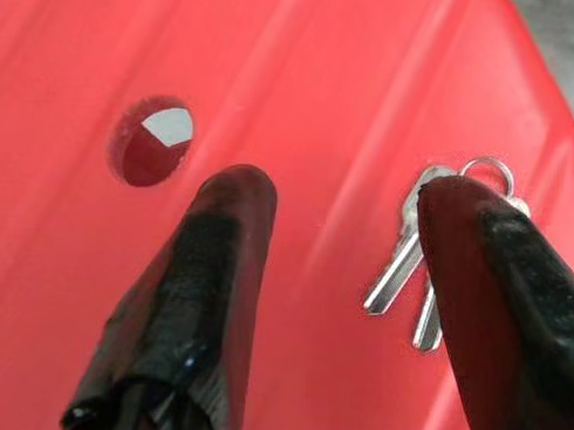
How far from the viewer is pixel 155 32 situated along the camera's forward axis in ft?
0.502

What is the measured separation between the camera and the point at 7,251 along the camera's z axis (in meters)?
0.133

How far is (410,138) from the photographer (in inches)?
5.35

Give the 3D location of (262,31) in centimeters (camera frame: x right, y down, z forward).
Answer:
(-0.8, -5.6, 14.1)

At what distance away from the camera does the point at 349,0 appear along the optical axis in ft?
0.463

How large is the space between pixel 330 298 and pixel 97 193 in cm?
7.2

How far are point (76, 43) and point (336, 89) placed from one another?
0.081m

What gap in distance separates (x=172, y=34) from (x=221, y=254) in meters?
0.112

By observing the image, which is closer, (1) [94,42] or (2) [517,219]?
(2) [517,219]

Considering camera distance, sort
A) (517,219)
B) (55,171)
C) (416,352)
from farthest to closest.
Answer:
(55,171) > (416,352) > (517,219)

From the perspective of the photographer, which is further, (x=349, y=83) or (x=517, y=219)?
(x=349, y=83)

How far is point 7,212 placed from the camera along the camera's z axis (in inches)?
5.33

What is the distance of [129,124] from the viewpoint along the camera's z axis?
145 millimetres

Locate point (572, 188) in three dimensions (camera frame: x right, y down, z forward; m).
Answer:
(0.085, -0.008, 0.134)

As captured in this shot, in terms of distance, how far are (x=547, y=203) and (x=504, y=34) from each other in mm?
55

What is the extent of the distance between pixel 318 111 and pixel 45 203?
82 millimetres

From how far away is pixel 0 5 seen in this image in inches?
5.78

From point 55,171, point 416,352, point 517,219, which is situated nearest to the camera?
point 517,219

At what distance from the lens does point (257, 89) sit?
5.46 inches

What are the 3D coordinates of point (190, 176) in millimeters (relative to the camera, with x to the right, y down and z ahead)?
(-29, -11, 138)

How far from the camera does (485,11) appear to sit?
5.56 inches

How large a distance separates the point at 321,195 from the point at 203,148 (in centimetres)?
3.8

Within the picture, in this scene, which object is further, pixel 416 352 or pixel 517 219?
pixel 416 352
